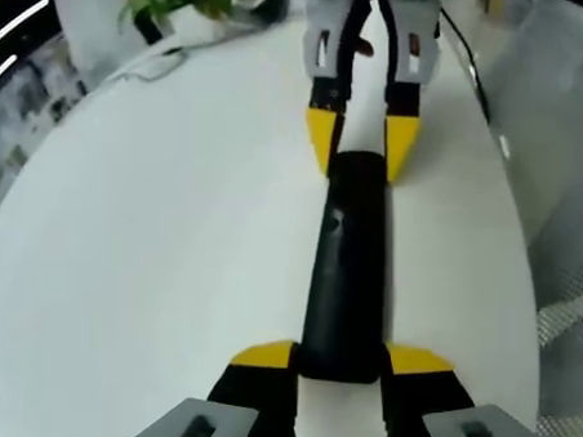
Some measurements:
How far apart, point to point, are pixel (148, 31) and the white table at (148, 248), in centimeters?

151.5

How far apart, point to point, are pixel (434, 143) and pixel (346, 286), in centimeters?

16.0

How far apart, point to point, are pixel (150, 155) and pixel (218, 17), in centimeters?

47.0

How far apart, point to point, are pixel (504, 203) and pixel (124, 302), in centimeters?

30.1

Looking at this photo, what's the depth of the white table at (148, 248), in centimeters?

20.7

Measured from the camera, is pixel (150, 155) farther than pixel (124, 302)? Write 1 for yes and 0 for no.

1

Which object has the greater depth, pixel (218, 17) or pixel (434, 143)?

pixel (218, 17)

